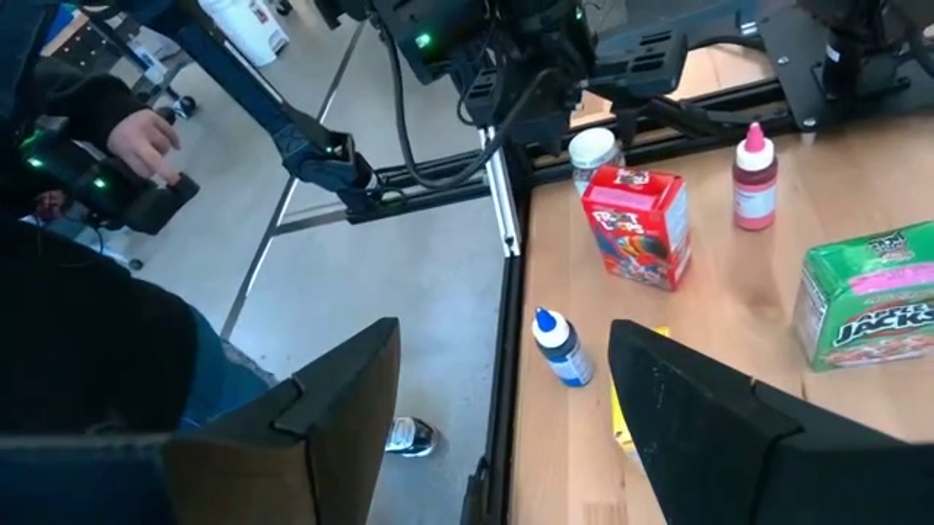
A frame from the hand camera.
Q: Moving sideways at a steady speed, the green carton at (864, 308) would exit the picture quickest by heading which way, right or left?
A: right
Q: To close the gap between the blue-capped bottle at (552, 330) and the pink-capped bottle at (756, 161) by moving only the blue-capped bottle at (552, 330), which way should the arm slide it in the image, left or right?
A: right
